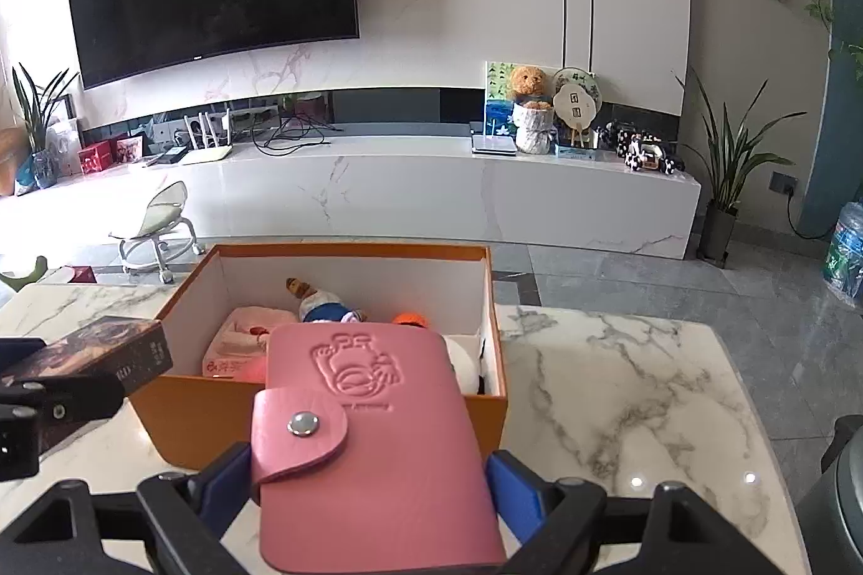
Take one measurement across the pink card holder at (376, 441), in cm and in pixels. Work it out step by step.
Real span ≈ 6.2 cm
Edges: (252, 451), (480, 451)
Apparent span = 480 − 252 = 228 px
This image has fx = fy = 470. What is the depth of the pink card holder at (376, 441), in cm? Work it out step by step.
Distance = focal length × real span / apparent span = 470 × 6.2 / 228 = 12.8 cm
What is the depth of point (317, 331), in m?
0.15
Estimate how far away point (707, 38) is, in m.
1.10
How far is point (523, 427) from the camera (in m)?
0.41
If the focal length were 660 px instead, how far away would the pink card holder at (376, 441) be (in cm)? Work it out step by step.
Distance = focal length × real span / apparent span = 660 × 6.2 / 228 = 17.9 cm
